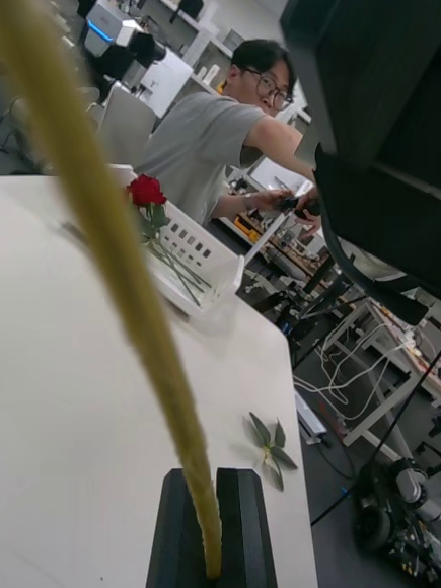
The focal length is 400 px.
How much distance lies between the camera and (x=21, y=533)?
0.971 feet

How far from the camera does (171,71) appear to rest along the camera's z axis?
9.262 ft

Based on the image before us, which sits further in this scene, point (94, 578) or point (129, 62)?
point (129, 62)

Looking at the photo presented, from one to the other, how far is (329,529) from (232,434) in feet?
5.759

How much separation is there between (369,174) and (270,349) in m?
0.886

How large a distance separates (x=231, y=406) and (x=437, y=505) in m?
2.069

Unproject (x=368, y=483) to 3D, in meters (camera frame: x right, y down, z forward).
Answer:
(0.829, 1.062, 2.254)

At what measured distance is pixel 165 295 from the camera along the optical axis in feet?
2.495

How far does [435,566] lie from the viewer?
1974 millimetres

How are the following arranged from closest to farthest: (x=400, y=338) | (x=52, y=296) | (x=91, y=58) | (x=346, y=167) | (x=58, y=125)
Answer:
(x=58, y=125) → (x=346, y=167) → (x=52, y=296) → (x=91, y=58) → (x=400, y=338)

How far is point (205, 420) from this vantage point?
0.563 m

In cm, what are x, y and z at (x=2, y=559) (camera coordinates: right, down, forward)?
(-15.1, 18.4, 27.6)

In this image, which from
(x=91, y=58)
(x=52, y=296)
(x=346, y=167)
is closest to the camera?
(x=346, y=167)

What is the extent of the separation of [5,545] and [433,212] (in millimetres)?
341

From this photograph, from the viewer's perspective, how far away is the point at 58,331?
1.644ft

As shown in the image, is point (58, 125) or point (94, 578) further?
point (94, 578)

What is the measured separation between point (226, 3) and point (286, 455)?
6116mm

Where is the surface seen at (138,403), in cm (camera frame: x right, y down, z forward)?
(-10.2, 13.6, 49.5)

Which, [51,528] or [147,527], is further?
[147,527]

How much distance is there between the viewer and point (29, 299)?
0.511 meters

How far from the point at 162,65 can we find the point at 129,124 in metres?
1.560

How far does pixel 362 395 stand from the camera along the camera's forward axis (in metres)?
3.834

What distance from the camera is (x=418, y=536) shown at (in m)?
2.033
